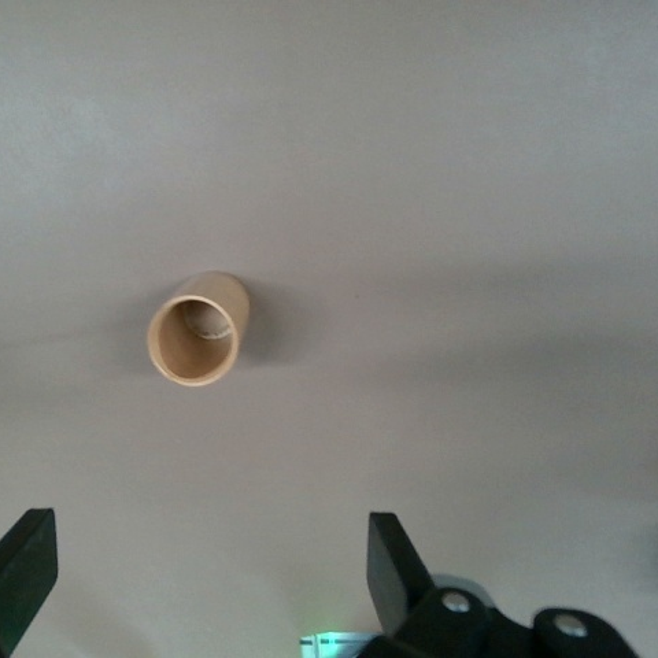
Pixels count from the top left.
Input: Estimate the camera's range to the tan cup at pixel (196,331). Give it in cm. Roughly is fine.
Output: 55
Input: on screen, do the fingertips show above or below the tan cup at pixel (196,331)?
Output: below
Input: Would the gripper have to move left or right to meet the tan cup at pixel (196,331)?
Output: left
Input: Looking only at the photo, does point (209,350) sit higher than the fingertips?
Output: yes
